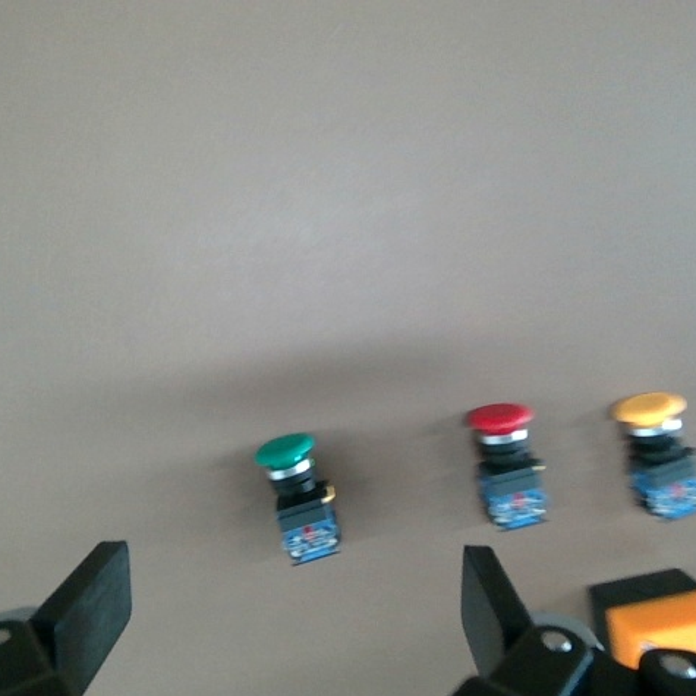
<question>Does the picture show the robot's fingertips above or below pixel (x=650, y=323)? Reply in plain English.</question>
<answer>In the picture, the robot's fingertips are below pixel (x=650, y=323).</answer>
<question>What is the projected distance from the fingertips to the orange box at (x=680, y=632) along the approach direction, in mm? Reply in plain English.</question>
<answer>The forward offset of the orange box at (x=680, y=632) from the gripper's fingertips along the gripper's axis is 167 mm.</answer>
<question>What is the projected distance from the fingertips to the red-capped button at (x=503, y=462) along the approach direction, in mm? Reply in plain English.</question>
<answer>The forward offset of the red-capped button at (x=503, y=462) from the gripper's fingertips along the gripper's axis is 204 mm.</answer>
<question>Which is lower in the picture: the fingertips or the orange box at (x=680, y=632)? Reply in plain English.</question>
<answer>In the picture, the orange box at (x=680, y=632) appears lower than the fingertips.</answer>
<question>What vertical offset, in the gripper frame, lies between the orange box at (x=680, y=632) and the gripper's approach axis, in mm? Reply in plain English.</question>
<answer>In the gripper frame, the vertical correction needed to align with the orange box at (x=680, y=632) is 133 mm down.</answer>
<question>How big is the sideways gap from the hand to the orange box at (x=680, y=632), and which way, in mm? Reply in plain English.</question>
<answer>The arm's lateral step to align the jaws with the orange box at (x=680, y=632) is 224 mm to the right.</answer>
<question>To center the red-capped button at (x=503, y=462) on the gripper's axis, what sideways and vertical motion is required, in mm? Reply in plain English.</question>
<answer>The alignment correction needed for the red-capped button at (x=503, y=462) in the gripper's frame is 120 mm to the right and 35 mm down.</answer>
